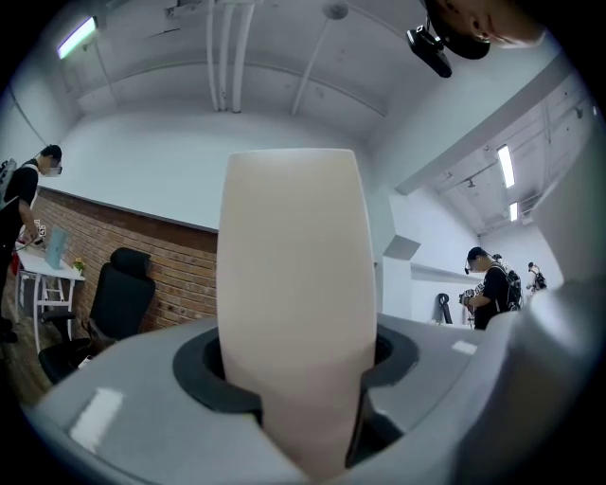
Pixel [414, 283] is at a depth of 57 in.
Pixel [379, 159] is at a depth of 60 in.
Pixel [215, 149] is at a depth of 40 in.
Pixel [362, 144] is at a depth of 70 in.
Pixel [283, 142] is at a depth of 50 in.
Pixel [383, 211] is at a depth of 47 in.
